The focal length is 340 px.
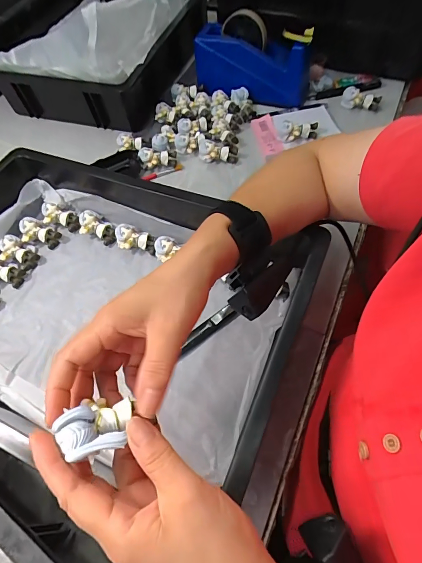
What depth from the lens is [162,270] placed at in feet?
0.824

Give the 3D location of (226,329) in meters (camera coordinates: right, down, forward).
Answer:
(0.019, 0.057, 0.400)

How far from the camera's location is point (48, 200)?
50.5 centimetres

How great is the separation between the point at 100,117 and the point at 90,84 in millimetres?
62

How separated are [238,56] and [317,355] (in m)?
0.459

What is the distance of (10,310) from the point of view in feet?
1.443

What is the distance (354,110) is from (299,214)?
0.341 meters

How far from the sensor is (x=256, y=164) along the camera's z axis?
531mm

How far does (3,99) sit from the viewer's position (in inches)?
24.77

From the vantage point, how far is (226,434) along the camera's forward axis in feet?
1.127

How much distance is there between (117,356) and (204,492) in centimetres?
11.7

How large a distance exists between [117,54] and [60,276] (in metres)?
0.415

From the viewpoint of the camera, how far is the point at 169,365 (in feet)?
0.722

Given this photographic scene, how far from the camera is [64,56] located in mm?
668

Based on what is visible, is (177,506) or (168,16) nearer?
(177,506)

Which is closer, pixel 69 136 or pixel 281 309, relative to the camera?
pixel 281 309

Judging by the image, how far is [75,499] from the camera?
18.4 centimetres

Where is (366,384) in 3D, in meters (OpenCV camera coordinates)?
(0.116, 0.076, 0.252)

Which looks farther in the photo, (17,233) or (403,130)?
(17,233)

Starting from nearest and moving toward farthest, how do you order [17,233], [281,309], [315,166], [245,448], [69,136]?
1. [245,448]
2. [315,166]
3. [281,309]
4. [17,233]
5. [69,136]

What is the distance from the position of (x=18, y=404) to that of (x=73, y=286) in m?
0.156

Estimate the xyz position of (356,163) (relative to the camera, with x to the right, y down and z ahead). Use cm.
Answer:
(14.0, -11.3, 32.6)

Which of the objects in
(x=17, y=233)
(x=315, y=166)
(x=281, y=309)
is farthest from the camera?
(x=17, y=233)
